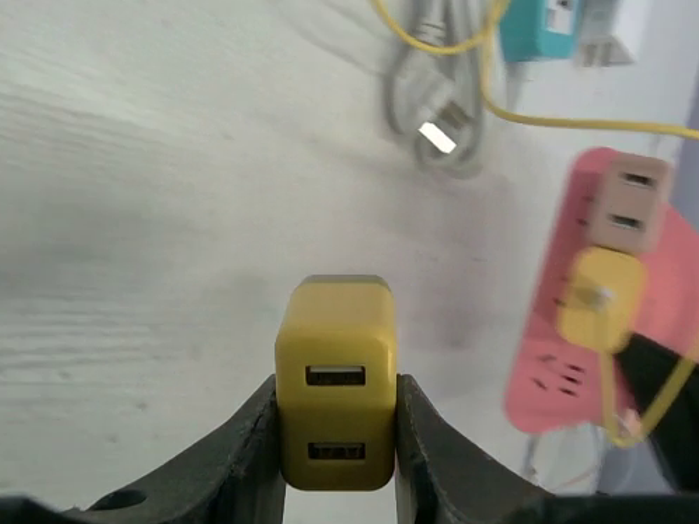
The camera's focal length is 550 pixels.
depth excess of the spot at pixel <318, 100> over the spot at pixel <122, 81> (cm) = 5.9
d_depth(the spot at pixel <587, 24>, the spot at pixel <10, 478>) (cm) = 21.1
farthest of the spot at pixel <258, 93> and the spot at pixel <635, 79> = spot at pixel <635, 79>
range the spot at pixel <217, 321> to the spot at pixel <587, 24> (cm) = 34.5
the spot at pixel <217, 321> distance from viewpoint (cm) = 23.2
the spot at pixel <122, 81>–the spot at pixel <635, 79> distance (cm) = 47.4
